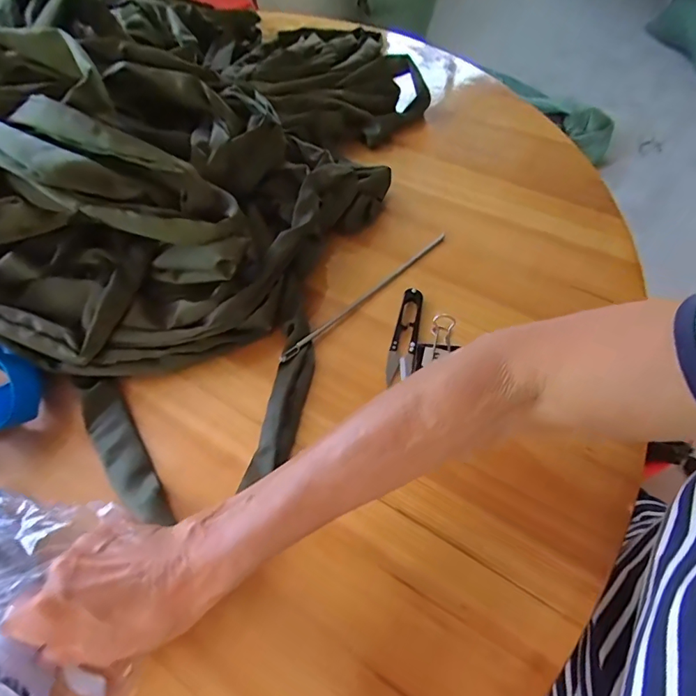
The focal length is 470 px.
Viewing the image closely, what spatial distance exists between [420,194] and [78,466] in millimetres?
438

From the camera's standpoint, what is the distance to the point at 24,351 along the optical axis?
382mm

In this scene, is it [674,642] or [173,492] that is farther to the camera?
[173,492]

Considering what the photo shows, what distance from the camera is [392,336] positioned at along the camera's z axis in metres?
0.419

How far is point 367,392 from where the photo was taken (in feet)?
1.280

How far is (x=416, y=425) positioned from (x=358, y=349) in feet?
0.538

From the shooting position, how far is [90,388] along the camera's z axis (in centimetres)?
38.4

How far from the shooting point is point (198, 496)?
0.340 m

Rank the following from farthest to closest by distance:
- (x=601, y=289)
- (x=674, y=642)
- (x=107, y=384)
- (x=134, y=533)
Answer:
(x=601, y=289) > (x=107, y=384) > (x=134, y=533) > (x=674, y=642)

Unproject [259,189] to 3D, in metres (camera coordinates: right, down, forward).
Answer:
(-0.090, -0.160, 0.472)

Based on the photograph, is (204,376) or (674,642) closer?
(674,642)

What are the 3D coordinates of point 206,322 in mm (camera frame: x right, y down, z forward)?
(-120, -22, 397)

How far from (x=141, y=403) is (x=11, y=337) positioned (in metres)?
0.110

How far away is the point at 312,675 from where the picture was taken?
0.927 ft

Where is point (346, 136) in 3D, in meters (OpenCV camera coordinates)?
(-0.002, -0.263, 0.582)

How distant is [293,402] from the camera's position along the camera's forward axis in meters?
0.376

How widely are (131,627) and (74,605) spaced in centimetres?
3.0

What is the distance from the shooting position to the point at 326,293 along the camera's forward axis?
0.451m

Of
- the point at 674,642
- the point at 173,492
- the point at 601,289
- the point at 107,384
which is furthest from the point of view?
the point at 601,289

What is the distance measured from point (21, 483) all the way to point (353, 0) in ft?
8.584

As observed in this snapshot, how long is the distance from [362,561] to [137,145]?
35.9cm

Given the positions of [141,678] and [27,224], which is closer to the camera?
[141,678]

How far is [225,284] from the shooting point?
40.0 centimetres
